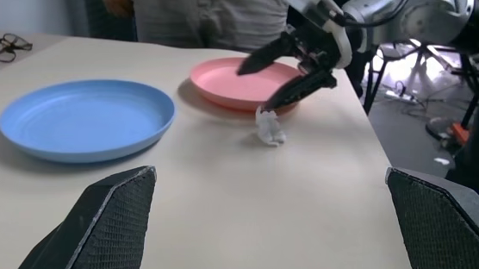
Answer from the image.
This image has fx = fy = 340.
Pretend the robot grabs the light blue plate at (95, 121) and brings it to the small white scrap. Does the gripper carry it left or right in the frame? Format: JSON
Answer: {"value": "right"}
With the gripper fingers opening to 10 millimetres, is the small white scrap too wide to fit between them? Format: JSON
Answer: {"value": true}
